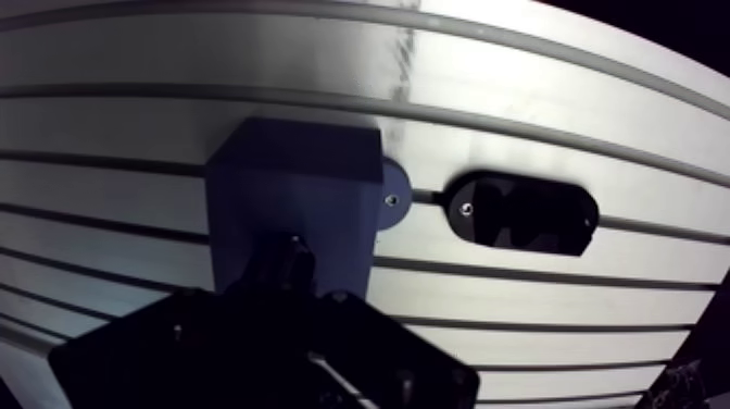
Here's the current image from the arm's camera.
* **camera range to pixel <40, 102>:** 21 cm
* **camera range to pixel <73, 183>:** 24 cm
* **camera range to pixel <152, 228>:** 27 cm
* **camera range to pixel <424, 54>:** 20 cm
* **camera range to pixel <687, 368>:** 165 cm
* **camera range to pixel <510, 269>:** 28 cm
* **range to pixel <433, 300>:** 28 cm
